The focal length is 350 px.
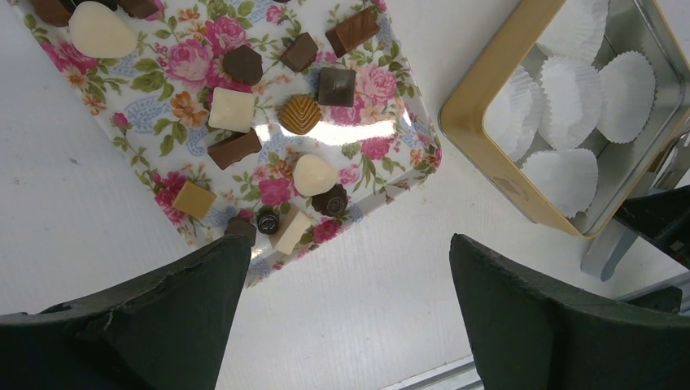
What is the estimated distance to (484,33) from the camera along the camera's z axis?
30.7 cm

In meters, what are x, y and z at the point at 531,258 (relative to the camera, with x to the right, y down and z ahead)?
(0.196, 0.066, 0.379)

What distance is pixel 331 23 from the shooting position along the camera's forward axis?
0.874ft

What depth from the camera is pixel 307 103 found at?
25.6cm

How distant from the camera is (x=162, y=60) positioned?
23.8cm

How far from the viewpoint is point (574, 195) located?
358 mm

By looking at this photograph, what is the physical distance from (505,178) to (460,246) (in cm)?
19.3

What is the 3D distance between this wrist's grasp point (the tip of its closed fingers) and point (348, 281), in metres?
0.177

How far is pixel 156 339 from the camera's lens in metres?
0.083

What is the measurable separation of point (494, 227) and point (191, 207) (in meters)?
0.279

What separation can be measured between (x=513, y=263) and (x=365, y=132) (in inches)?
7.88

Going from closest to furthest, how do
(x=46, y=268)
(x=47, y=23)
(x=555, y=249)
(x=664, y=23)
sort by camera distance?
(x=47, y=23), (x=46, y=268), (x=664, y=23), (x=555, y=249)

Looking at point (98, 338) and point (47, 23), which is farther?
point (47, 23)

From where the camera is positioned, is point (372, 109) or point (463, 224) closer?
point (372, 109)

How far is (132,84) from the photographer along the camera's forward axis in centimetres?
23.6

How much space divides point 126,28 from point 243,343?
24.8cm

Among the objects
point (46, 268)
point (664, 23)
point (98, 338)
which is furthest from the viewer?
point (664, 23)

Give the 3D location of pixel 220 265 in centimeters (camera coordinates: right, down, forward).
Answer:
(-4.5, 2.3, 12.3)

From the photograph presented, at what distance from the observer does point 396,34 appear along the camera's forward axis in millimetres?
268

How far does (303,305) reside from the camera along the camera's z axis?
0.308m

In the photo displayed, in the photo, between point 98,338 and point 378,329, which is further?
point 378,329

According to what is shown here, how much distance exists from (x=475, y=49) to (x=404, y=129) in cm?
9.6

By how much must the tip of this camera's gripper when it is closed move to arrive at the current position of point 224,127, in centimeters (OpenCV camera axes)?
(-8.5, -6.7, 9.3)

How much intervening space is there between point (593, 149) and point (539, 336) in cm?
36.4

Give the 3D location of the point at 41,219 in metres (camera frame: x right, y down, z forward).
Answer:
(-0.210, 0.015, 0.237)

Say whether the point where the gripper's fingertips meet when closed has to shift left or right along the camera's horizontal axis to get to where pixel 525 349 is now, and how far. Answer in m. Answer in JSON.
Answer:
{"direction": "right", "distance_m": 0.045}

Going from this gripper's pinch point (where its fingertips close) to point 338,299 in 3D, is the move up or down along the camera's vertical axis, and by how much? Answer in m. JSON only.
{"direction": "down", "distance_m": 0.073}
